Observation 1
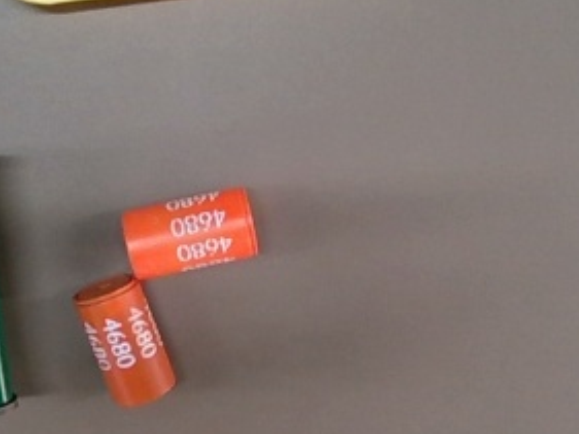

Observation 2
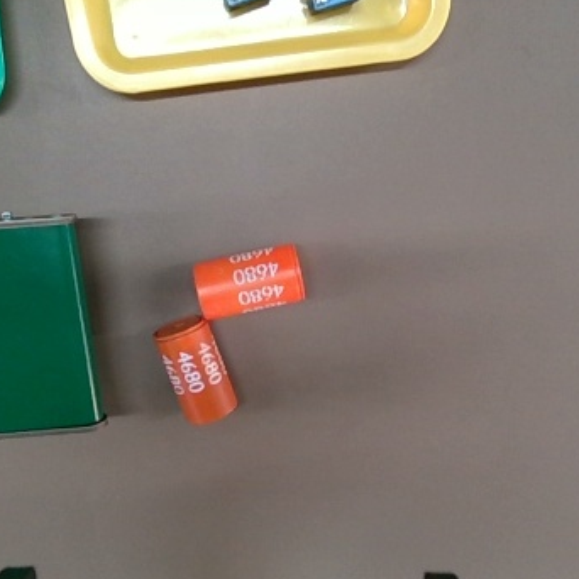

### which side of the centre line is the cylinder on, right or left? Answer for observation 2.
left

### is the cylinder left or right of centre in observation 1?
left

